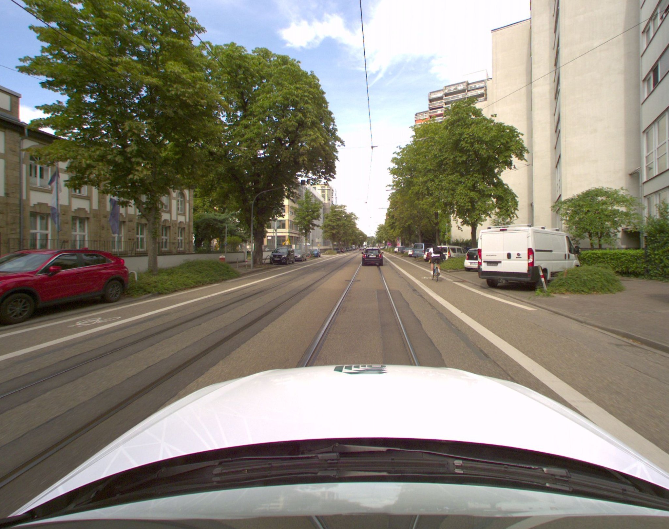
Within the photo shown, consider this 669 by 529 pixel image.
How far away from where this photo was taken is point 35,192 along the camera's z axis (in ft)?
62.0

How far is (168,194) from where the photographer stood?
13867 mm

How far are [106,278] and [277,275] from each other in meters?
8.83

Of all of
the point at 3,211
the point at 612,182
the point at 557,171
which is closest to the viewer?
the point at 3,211

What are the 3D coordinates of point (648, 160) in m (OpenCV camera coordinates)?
(18.09, -5.89, 16.69)

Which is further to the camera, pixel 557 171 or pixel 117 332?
pixel 557 171

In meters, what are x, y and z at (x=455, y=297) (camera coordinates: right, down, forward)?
(3.73, 0.99, 9.57)

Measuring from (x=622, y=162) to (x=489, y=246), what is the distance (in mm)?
15445

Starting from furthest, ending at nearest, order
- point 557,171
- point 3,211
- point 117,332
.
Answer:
point 557,171 > point 3,211 > point 117,332

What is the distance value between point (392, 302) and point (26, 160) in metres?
21.9

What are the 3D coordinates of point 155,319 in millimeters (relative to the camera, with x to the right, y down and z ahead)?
(-3890, 1161, 7372)

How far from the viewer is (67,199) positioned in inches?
818

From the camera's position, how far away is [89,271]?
9.51 m

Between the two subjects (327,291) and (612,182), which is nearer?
(327,291)

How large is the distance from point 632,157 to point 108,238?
35.6 m

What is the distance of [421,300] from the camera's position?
914 centimetres

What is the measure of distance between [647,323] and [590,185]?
61.0 feet

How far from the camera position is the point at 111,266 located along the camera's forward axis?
34.0 ft

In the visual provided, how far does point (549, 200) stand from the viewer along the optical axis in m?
25.2

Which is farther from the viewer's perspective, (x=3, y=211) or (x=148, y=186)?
(x=3, y=211)

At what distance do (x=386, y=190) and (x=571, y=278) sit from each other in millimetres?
29408

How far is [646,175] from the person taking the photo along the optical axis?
661 inches

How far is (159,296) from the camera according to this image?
1178 centimetres
